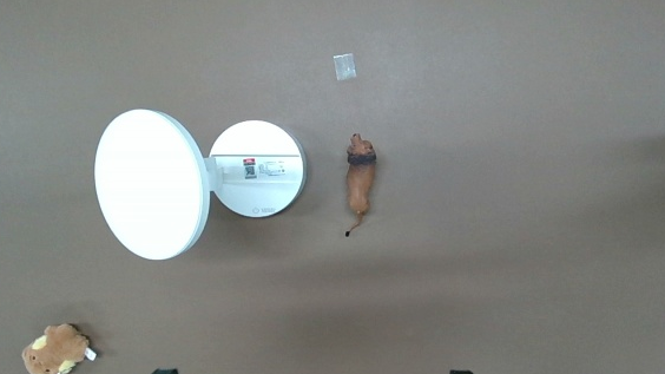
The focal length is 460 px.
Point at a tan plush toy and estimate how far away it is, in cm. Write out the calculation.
Location: (51, 356)
Endpoints: (44, 332), (67, 372)
Size in pixels = sqrt((67 - 44)^2 + (372 - 332)^2) = 46 px
Actual size ≈ 6.2 cm
Depth = focal length * actual size / size in pixels = 460 * 6.2 / 46 = 62.0 cm
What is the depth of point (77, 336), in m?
0.61
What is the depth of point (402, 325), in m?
0.60
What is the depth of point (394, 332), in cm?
60.1
